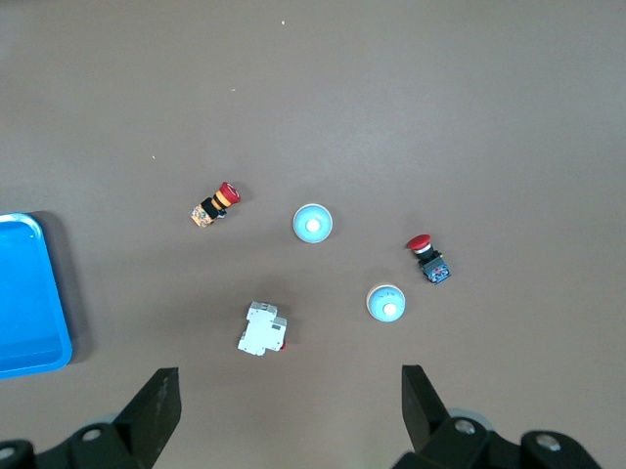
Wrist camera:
Q1. If I'm looking through this camera, how far away is pixel column 129, row 424 (mm)? No need to be exact.
A1. 113 mm

Q2. If I'm looking through this camera, how far away is pixel column 48, row 185 (mm)? No need to be exact.
A2. 607 mm

Q3. If I'm looking through this camera, how far away is pixel column 104, row 405 (mm)? No need to be exact.
A3. 661 mm

